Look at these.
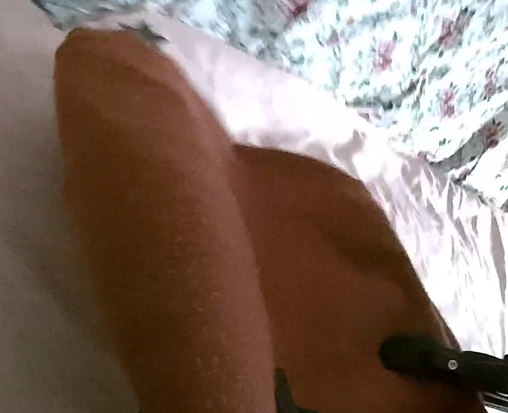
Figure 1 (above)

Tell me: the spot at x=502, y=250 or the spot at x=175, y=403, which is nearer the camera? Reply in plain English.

The nearer one is the spot at x=175, y=403.

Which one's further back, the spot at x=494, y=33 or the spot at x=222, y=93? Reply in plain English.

That's the spot at x=494, y=33.

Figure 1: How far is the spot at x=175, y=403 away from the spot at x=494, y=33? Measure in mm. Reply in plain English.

About 607 millimeters, straight-line.

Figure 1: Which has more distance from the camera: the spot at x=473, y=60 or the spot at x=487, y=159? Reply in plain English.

It would be the spot at x=487, y=159.

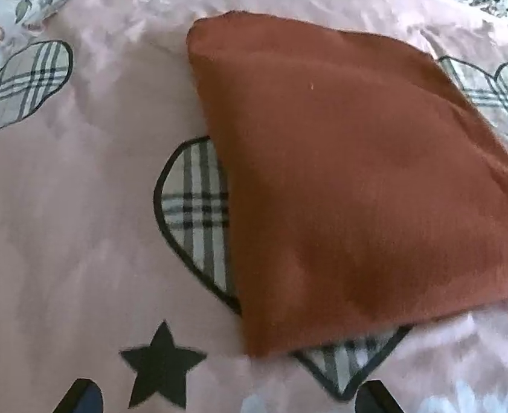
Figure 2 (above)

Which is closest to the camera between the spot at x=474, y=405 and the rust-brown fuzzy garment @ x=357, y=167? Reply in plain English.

Looks like the spot at x=474, y=405.

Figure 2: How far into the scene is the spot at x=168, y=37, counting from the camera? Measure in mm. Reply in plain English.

Estimated at 398 millimeters.

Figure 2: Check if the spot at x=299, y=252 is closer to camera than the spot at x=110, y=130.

yes

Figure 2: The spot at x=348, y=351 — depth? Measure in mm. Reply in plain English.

About 190 millimeters from the camera.

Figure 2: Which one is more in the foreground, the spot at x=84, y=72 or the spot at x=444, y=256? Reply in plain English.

It looks like the spot at x=444, y=256 is nearer.

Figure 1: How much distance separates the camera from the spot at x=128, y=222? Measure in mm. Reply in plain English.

90 millimeters from the camera.

